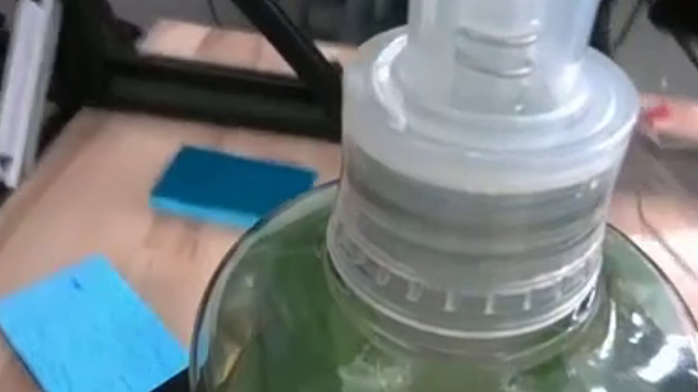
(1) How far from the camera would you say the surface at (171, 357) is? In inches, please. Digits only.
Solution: 12.4
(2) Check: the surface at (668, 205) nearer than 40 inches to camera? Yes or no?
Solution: Yes
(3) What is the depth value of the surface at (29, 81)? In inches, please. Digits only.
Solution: 18.0
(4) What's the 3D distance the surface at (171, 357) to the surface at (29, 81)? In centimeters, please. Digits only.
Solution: 25.7
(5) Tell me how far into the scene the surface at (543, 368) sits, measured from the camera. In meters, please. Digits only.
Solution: 0.063
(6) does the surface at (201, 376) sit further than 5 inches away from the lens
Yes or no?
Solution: No
